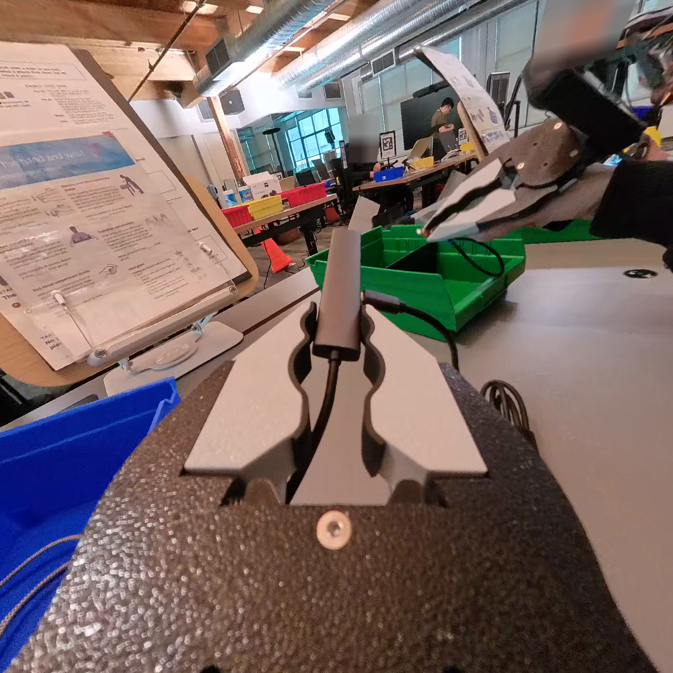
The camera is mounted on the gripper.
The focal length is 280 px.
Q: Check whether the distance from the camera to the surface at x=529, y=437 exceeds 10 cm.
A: Yes.
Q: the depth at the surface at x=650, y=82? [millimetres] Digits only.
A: 1281
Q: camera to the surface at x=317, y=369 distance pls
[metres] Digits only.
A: 0.397
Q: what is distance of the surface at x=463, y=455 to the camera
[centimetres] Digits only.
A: 6.7
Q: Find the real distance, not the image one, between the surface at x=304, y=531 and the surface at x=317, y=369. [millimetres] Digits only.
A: 348
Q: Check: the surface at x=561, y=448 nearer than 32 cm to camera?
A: Yes.
